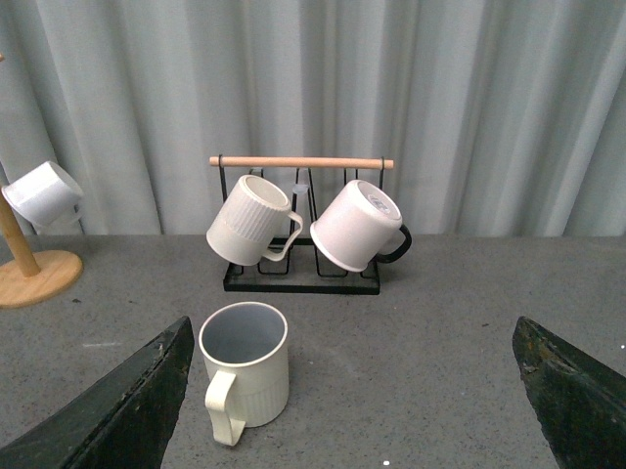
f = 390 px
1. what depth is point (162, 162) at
25.3 in.
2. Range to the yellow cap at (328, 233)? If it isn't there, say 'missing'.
missing
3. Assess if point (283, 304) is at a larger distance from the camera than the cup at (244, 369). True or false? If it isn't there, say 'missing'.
True.
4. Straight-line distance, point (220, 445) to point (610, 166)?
28.9 in.
